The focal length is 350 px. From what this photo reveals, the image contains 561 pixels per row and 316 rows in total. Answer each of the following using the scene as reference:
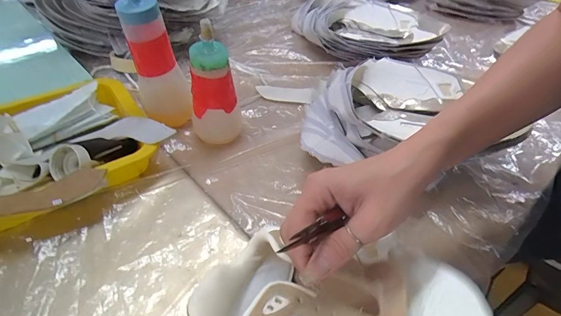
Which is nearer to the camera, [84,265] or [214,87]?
[84,265]

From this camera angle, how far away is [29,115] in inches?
17.24

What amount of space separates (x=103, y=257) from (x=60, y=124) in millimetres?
206

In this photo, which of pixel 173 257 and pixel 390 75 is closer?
pixel 173 257

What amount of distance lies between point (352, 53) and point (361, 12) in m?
0.146

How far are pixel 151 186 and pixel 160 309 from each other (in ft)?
0.482

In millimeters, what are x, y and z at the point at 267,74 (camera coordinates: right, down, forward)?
(-22, -144, 602)

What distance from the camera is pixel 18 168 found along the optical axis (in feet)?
1.306

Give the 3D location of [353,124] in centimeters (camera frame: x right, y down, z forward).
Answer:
(8.4, -3.9, 40.5)

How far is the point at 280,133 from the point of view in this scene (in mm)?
485

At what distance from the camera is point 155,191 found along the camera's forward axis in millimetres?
403

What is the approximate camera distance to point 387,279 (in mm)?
274

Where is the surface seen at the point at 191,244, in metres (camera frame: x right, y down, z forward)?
(-0.091, 0.089, 0.358)

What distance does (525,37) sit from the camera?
1.027 feet

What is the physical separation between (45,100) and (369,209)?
446 mm

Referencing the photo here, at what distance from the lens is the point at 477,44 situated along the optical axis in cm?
70.8

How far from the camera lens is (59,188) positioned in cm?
34.8

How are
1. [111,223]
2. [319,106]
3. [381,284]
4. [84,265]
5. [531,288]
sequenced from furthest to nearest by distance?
[531,288]
[319,106]
[111,223]
[84,265]
[381,284]

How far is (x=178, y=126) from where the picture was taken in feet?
1.653

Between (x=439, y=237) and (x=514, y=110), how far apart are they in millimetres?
152

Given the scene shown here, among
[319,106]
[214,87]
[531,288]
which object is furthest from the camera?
[531,288]

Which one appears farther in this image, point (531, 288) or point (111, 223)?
point (531, 288)

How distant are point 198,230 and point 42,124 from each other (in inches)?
9.91
